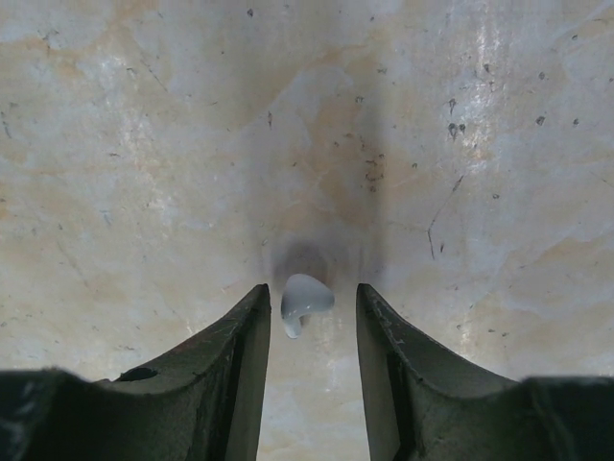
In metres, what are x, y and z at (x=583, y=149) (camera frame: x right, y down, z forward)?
(0.083, -0.024, 0.120)

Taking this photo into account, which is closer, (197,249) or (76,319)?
(197,249)

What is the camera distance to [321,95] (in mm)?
122

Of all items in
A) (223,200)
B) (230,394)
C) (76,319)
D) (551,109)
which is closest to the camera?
(230,394)

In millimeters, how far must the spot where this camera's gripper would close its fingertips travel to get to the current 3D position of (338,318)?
20

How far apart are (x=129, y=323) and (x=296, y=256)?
80 millimetres

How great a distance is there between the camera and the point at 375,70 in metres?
0.12

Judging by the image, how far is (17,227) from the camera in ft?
0.51

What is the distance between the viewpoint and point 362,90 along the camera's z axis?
0.393ft

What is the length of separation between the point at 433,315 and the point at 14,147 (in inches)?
6.21

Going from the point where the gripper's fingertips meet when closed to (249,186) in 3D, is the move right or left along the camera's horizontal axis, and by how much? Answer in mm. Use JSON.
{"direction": "left", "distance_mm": 21}

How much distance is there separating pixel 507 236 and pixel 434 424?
4.10 inches

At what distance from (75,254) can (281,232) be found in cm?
8.1

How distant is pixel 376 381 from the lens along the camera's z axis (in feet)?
0.30

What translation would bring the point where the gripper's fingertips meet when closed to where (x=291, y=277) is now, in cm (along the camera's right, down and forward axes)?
(-0.8, -0.4, 0.3)

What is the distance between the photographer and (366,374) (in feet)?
0.37

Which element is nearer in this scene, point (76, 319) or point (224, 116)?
point (224, 116)

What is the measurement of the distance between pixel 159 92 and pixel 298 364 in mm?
117

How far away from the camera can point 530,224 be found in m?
0.13

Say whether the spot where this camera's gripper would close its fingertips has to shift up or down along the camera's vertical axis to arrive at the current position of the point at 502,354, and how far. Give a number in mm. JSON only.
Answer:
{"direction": "down", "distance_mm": 28}

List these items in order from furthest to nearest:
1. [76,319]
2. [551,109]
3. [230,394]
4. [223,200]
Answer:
[76,319] → [223,200] → [551,109] → [230,394]

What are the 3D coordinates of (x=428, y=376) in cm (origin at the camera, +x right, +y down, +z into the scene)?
(2.1, 2.5, 7.0)

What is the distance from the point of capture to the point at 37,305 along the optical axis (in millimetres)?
175

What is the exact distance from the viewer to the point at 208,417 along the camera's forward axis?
0.06 meters

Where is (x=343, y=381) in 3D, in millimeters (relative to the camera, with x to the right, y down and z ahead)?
(16, 65, 178)

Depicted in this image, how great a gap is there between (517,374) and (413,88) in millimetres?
124

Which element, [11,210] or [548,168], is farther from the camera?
[11,210]
